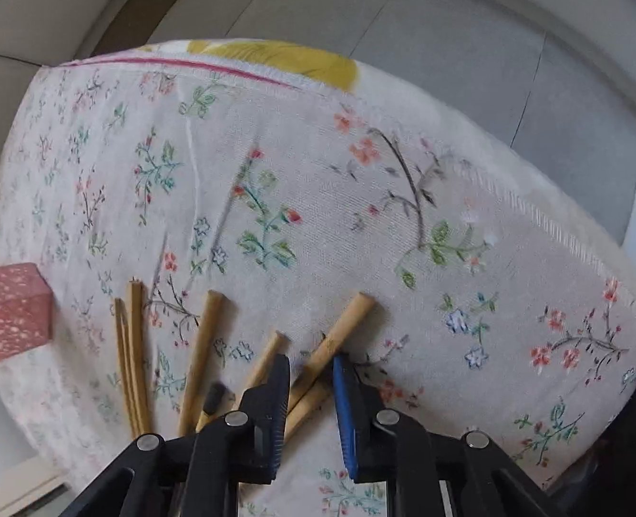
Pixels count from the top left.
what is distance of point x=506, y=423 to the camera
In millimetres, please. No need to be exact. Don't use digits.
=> Ninety-eight millimetres
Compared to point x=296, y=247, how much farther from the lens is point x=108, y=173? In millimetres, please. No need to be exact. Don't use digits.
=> Thirty-six millimetres
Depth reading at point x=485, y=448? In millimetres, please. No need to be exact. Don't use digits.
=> Fifty-nine millimetres
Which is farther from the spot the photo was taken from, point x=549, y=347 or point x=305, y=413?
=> Point x=305, y=413
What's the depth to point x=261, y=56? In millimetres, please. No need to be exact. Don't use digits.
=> One hundred twenty-one millimetres
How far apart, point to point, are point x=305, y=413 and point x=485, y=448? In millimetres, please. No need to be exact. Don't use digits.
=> Eighty-seven millimetres
